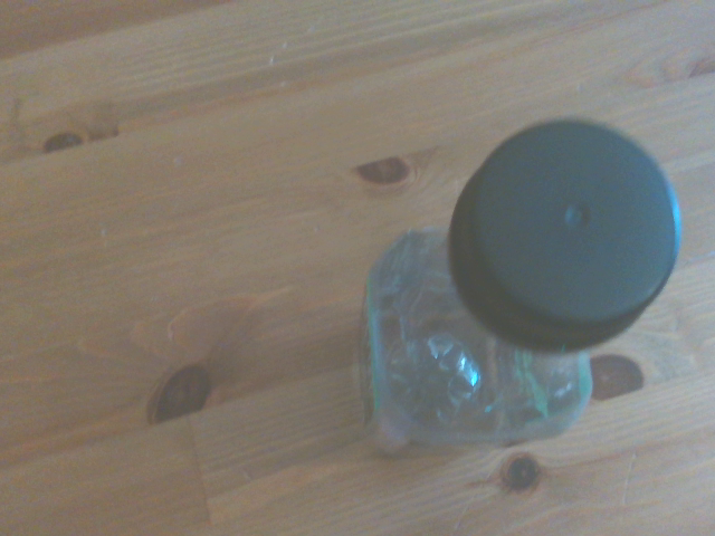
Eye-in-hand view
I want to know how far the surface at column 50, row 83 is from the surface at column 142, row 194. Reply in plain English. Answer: Best guess: 8.0 centimetres.
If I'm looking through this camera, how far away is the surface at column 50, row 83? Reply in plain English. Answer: Close to 35.0 centimetres.
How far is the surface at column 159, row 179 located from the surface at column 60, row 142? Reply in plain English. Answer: Just about 5.4 centimetres.
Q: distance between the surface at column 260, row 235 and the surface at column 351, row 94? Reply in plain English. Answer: Around 9.0 centimetres.
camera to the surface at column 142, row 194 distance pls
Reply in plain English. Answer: The camera is 33.4 centimetres from the surface at column 142, row 194.
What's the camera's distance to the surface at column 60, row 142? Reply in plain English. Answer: Around 34.1 centimetres.
